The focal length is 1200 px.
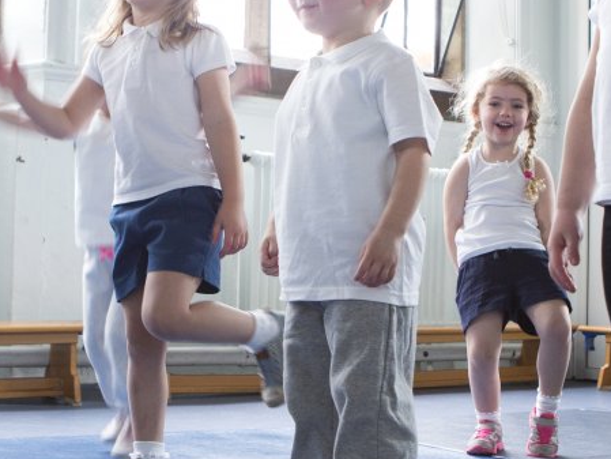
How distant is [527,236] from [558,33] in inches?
129

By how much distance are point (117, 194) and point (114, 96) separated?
0.63 feet

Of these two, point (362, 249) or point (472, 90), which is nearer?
point (362, 249)

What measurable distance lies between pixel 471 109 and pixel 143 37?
1512 millimetres

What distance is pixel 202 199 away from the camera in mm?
2273

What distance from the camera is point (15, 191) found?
4.71 meters

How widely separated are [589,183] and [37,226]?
337 cm

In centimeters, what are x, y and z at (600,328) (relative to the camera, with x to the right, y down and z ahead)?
(139, 47, 569)

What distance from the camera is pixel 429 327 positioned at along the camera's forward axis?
536 centimetres

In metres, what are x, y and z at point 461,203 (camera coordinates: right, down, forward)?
(0.45, -0.08, 3.48)

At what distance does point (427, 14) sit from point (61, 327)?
3021mm

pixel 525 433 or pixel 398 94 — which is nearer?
pixel 398 94

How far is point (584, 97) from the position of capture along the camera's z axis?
1.69m

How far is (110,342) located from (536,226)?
1.25 metres

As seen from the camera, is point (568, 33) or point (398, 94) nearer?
point (398, 94)

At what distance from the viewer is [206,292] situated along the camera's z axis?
8.08 feet

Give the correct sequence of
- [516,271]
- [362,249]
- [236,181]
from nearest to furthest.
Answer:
[362,249] → [236,181] → [516,271]

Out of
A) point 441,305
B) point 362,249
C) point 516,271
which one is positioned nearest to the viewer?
point 362,249

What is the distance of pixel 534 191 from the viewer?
340cm

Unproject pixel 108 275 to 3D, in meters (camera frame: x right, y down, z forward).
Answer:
(-0.50, 0.12, 3.04)

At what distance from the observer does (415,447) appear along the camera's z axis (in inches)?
71.8

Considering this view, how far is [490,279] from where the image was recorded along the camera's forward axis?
3.36m

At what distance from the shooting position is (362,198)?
1.83 m
